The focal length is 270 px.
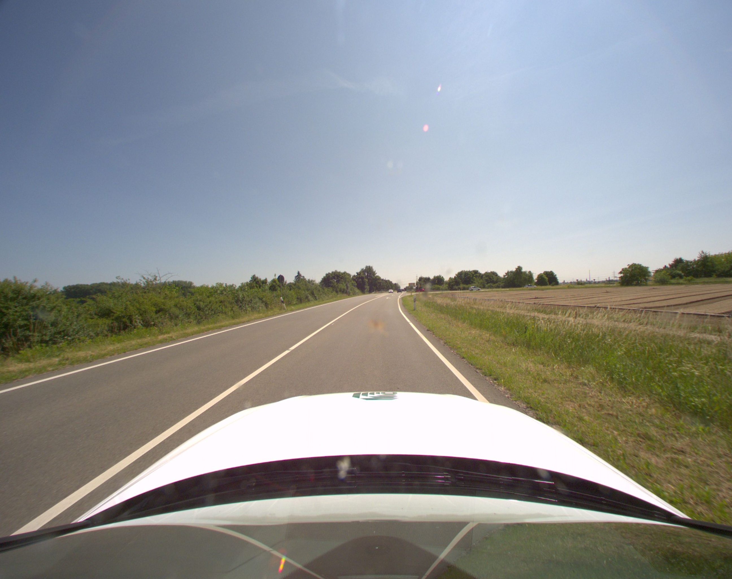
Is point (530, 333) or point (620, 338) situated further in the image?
point (530, 333)

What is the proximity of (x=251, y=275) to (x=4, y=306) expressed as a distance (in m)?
38.2

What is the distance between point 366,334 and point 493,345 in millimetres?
3890

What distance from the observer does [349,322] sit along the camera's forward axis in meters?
13.1

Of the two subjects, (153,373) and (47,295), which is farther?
(47,295)

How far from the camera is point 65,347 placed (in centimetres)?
734

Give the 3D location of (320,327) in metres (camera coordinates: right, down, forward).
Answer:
(-2.00, 1.57, 10.92)

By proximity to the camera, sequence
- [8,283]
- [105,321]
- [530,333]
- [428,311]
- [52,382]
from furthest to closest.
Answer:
[428,311] → [105,321] → [8,283] → [530,333] → [52,382]

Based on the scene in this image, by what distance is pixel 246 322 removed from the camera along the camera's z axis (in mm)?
13489

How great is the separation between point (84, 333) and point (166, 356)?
5.38m

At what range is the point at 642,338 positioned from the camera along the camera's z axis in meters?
4.95

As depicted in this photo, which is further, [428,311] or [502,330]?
[428,311]

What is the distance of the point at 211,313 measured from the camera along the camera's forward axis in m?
15.0

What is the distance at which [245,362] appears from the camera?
5.81m

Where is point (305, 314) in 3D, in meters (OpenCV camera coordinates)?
(-4.11, 1.65, 17.18)

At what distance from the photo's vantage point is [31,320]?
8121 mm

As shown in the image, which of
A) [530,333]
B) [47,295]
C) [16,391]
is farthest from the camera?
[47,295]

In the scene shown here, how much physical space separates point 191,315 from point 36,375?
888 centimetres

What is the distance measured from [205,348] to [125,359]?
157cm

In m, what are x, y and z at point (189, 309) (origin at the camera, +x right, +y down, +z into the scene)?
(-9.11, 1.09, 13.72)

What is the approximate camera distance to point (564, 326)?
7311mm

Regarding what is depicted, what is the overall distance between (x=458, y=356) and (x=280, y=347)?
4.63 metres

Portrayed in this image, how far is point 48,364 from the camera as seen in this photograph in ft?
19.0
